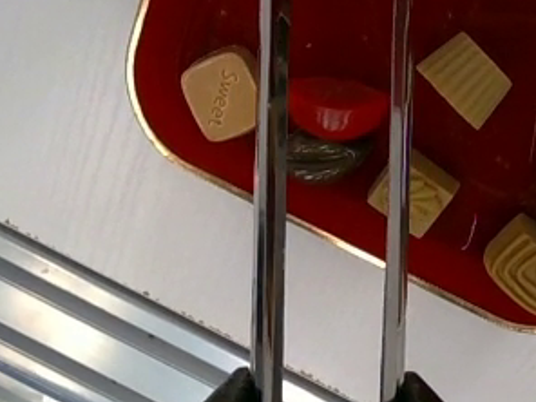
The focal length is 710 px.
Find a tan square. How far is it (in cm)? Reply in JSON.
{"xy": [223, 93], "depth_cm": 22.0}
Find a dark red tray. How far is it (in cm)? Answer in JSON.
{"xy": [147, 53], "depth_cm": 21.5}
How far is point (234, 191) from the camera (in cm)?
22.6
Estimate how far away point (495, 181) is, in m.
0.22
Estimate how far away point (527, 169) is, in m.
0.22
